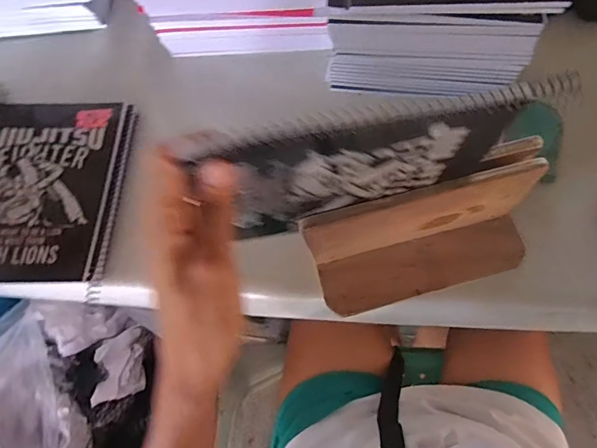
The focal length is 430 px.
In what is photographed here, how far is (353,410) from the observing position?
51.2cm

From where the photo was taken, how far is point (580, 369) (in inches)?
41.32

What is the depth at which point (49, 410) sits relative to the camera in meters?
0.498

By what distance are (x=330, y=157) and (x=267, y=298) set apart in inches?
9.12

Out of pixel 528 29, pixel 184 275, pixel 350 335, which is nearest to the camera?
pixel 184 275

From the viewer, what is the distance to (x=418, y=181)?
30.9cm

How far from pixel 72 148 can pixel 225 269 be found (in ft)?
1.073

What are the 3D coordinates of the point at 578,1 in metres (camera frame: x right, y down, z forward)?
(0.350, -0.278, 0.482)

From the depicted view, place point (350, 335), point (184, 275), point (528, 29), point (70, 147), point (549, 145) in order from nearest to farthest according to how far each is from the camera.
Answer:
point (184, 275), point (528, 29), point (549, 145), point (70, 147), point (350, 335)

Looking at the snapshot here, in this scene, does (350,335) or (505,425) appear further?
(350,335)

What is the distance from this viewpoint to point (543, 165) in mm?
315

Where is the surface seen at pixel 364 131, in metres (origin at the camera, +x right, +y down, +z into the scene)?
(0.039, -0.055, 0.247)

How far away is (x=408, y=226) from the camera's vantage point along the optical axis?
38.2 cm

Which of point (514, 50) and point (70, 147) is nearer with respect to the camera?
point (514, 50)

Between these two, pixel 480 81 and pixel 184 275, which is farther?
pixel 480 81

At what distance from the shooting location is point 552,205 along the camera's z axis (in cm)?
41.2

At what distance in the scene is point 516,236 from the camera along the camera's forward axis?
0.397m

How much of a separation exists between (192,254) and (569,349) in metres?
1.163

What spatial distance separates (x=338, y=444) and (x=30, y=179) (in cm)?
42.0

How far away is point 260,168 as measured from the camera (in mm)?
251

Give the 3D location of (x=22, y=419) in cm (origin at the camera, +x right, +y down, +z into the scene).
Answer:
(-30.0, 21.3, 53.5)

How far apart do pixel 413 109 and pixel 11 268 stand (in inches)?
16.70
